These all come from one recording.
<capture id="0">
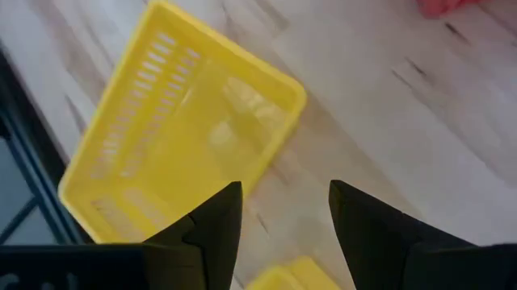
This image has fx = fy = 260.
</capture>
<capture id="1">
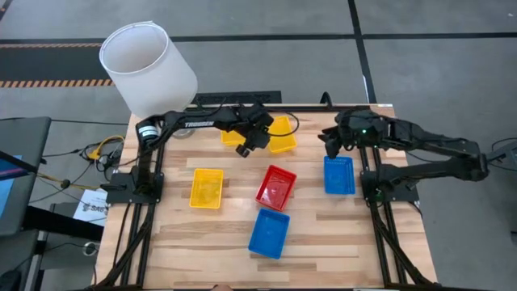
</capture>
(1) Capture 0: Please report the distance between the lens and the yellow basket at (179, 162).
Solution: approximately 20.8 cm
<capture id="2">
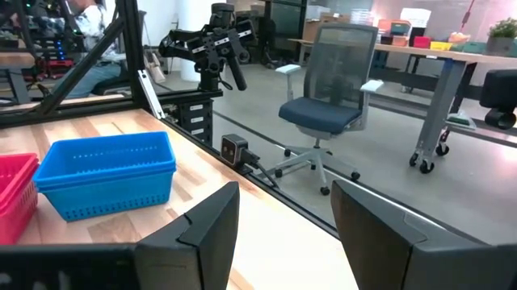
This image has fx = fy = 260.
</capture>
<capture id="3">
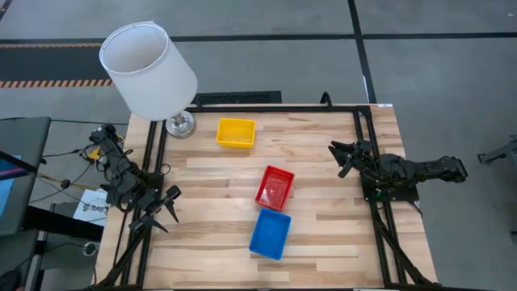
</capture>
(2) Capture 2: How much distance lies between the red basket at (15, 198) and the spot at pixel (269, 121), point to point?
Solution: approximately 257.2 cm
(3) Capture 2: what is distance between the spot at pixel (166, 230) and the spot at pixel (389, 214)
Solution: approximately 6.1 cm
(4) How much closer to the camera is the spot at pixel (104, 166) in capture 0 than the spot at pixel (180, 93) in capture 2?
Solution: 64.5 cm
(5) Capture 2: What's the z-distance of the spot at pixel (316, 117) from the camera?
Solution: approximately 167.0 cm
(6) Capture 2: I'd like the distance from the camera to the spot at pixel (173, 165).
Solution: approximately 34.8 cm
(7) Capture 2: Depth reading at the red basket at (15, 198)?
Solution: approximately 27.7 cm
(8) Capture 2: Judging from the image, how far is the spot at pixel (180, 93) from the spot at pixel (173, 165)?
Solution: approximately 54.3 cm
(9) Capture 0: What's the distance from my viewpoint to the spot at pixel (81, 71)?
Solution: approximately 26.1 cm
